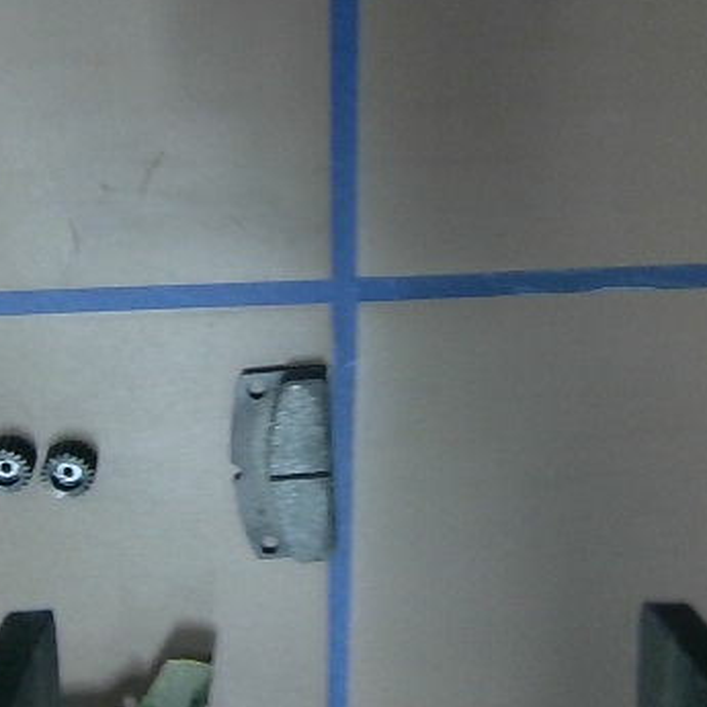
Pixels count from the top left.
Would a move to the left bring the gripper in line with the small dark toothed bearing gear at (5,466)? -> Yes.
How far is the small dark toothed bearing gear at (5,466) beyond where the jaws currently end, along the gripper axis? Report lengths in inches. Digits only. -> 9
